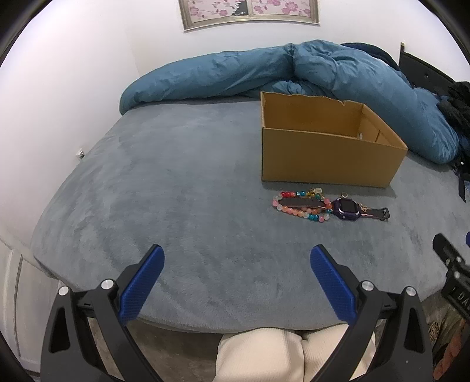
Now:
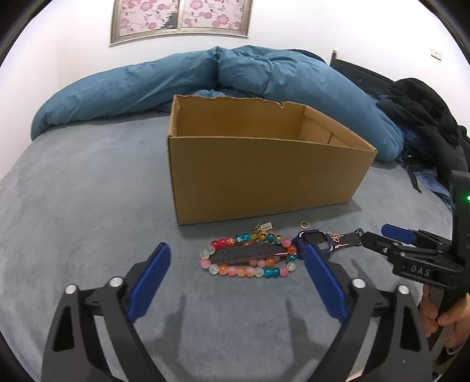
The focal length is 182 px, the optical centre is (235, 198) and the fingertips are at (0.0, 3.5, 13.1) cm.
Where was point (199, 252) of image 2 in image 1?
[272, 196]
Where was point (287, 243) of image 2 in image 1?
[327, 202]
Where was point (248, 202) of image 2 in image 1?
[307, 171]
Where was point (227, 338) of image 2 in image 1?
[277, 247]
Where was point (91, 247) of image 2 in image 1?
[199, 189]
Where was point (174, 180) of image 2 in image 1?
[264, 155]
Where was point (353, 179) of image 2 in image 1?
[387, 169]
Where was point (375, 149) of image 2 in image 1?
[407, 147]
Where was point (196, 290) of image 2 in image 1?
[266, 217]
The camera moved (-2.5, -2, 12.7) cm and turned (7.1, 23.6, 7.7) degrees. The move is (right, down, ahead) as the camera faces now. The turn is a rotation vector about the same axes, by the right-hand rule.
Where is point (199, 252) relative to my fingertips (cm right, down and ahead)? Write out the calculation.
Match in image 1: (272, 196)
Lens distortion: small
With the camera's turn undone = (272, 196) rotated by (-7.1, -23.6, -7.7) degrees = (197, 219)
Disparity in y = 219 − 252 = -33 px
Pixels from centre = 219 − 198 = 21 px
Depth = (focal length × move down − pixels from centre × move ahead) / disparity = (182 × (-2) − 21 × 12.7) / (-33) = (-364 − 266.7) / (-33) = -630.7 / (-33) = 19.1 cm
Right of the camera ≈ -3.9 cm
Down from the camera ≈ 5.8 cm
Offset = (right, down, depth) − fingertips = (-3.9, 5.8, 19.1) − (0.0, 3.5, 13.1) = (-3.9, 2.3, 6.0) cm
If I closed now, would that point be between the fingertips? no
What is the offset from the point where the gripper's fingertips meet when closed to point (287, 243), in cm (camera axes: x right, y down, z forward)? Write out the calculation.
Match in image 1: (327, 202)
Lens distortion: too large to triangulate
Depth ≈ 19.4 cm
Right of the camera ≈ 5.9 cm
Down from the camera ≈ 5.0 cm
Offset = (right, down, depth) − fingertips = (5.9, 5.0, 19.4) − (0.0, 3.5, 13.1) = (5.9, 1.5, 6.3) cm
If I closed now, would that point be between the fingertips? no
